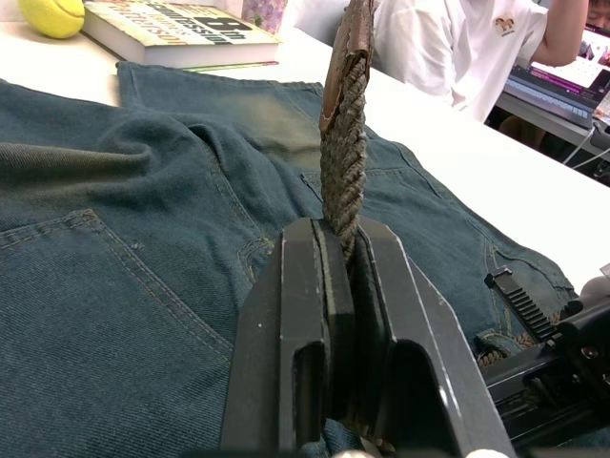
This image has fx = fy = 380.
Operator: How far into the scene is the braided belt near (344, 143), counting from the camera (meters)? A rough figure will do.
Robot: 0.08 meters
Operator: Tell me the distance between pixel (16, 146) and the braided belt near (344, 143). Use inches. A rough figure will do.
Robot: 9 inches
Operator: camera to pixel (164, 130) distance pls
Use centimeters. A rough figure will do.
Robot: 30 centimeters
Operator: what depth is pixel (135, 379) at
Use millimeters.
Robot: 171 millimeters
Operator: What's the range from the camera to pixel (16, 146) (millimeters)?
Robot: 222 millimeters
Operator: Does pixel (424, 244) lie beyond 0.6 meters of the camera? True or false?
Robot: false
